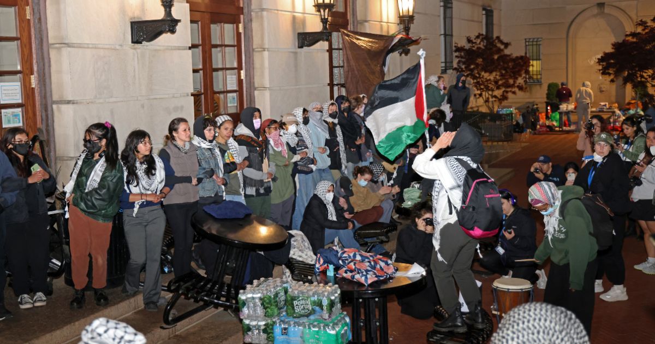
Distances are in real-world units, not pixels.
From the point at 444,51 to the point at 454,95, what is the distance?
16.0 ft

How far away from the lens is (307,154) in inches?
431

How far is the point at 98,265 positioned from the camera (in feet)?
25.3

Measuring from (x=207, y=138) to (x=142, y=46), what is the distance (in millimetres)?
2250

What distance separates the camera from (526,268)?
337 inches

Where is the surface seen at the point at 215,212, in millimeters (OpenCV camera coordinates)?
(-1160, 417, 7812)

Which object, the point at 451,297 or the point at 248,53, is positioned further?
the point at 248,53

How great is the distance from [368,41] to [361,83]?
2.64ft

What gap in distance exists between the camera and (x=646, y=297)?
9.33 metres

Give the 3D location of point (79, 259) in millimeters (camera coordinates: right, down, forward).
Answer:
(-2521, 890, 7641)

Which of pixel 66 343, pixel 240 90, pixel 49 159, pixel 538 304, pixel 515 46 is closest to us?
pixel 538 304

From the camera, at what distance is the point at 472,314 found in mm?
7777

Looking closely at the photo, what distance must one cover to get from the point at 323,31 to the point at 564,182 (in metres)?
5.35

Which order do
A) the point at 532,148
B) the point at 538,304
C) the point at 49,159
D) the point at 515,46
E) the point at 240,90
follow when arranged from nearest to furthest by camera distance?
1. the point at 538,304
2. the point at 49,159
3. the point at 240,90
4. the point at 532,148
5. the point at 515,46

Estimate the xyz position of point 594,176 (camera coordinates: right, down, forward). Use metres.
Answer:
(3.52, 0.06, 9.89)

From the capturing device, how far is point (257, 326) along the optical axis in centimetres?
677

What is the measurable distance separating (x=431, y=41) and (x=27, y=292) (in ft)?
52.0

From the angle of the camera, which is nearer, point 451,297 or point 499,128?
point 451,297

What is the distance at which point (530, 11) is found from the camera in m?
31.8

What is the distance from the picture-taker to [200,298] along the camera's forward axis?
7473mm

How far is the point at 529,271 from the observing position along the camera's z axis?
8.58m

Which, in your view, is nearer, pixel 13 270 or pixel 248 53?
pixel 13 270

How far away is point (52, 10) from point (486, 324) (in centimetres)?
619
